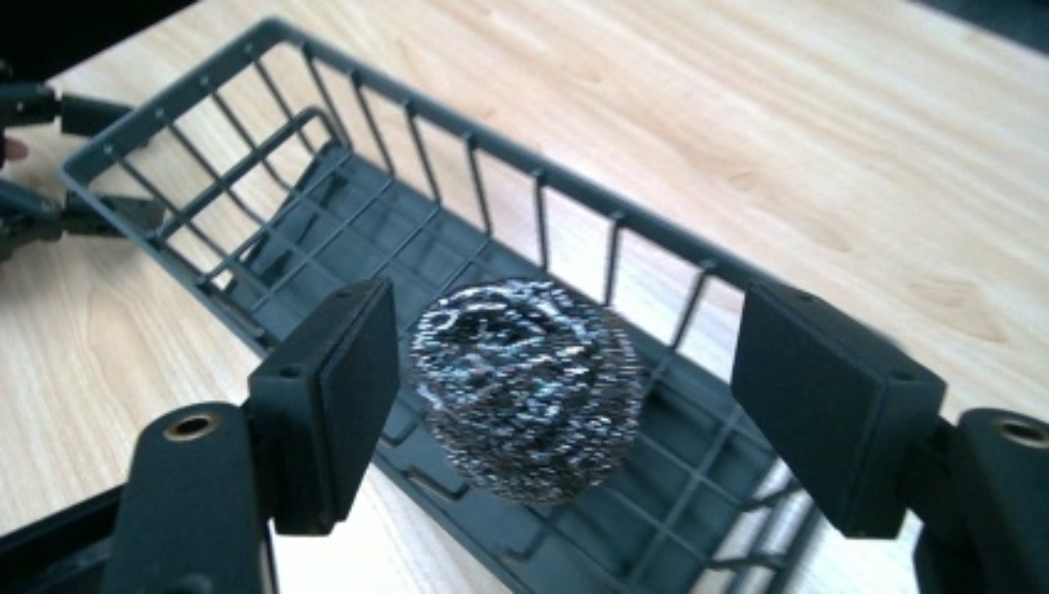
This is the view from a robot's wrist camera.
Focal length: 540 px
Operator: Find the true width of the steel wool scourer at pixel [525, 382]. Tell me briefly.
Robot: Roughly 5.4 cm.
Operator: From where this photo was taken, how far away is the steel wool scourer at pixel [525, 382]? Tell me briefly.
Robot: The steel wool scourer at pixel [525, 382] sits about 12.4 cm away.
